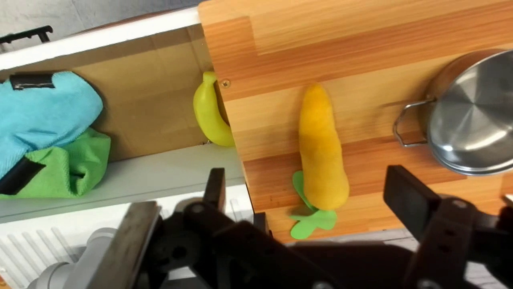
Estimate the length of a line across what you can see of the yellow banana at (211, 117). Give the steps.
Physical size ≈ 7.5 cm
Opposite edges: (201, 82), (219, 145)
Size in the image = sqrt((219 - 201)^2 + (145 - 82)^2) = 66 px
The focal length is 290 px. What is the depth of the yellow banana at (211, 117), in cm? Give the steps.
Depth = focal length * physical size / size in the image = 290 * 7.5 / 66 = 33.0 cm
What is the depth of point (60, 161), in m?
0.294
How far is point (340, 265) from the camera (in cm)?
8.5
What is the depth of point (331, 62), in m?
0.230
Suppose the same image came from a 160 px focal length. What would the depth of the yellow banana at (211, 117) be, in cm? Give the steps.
Depth = focal length * physical size / size in the image = 160 * 7.5 / 66 = 18.2 cm
